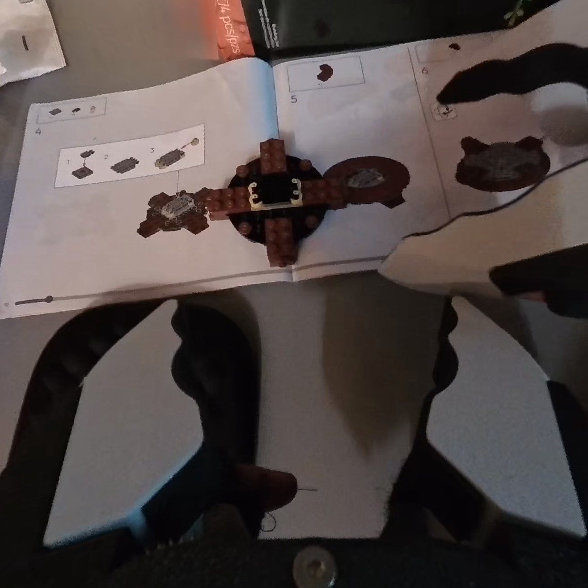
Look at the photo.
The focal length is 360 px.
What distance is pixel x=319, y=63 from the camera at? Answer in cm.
28.0 cm
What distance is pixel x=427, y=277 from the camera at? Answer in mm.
129 mm
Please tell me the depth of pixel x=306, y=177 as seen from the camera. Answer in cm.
23.5 cm
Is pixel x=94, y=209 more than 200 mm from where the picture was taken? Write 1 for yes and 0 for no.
1
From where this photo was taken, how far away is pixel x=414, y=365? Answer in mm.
193 mm
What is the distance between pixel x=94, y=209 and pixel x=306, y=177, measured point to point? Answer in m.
0.151 m
